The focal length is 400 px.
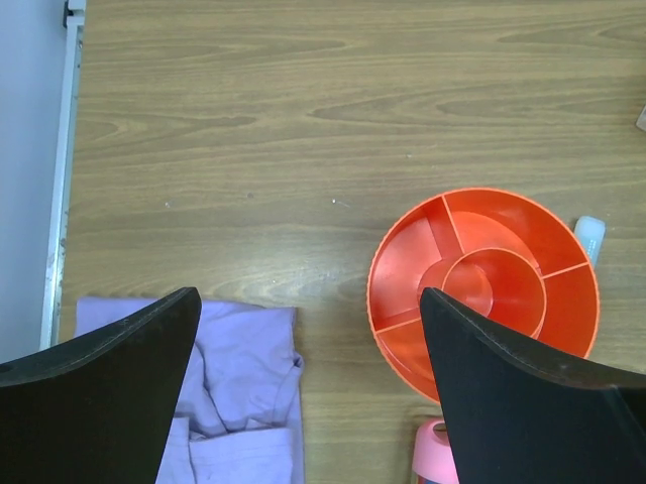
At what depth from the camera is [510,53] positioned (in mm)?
381

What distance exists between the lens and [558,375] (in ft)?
0.224

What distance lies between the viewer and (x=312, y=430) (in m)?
0.342

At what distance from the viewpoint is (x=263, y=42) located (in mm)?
389

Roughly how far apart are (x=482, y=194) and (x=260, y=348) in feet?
0.666

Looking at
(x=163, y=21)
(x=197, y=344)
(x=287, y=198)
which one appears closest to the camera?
(x=197, y=344)

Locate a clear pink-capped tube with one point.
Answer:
[433,459]

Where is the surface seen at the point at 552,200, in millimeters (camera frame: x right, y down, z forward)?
(209, -43, 361)

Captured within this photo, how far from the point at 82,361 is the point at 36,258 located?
0.386m

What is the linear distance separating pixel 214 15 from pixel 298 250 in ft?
0.834

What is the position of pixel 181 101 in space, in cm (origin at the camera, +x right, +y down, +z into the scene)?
(-14.1, -14.2, 38.4)

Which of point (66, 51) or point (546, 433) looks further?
point (66, 51)

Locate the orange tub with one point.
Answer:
(389, 243)

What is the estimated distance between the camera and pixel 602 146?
0.367 meters

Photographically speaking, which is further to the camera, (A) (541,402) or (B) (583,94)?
(B) (583,94)

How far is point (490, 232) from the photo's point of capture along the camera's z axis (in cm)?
32.4

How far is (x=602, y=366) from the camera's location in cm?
7.6

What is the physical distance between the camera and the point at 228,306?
13.42 inches

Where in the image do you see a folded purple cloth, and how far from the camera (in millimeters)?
(243, 394), 321 millimeters

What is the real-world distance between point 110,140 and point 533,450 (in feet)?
1.379
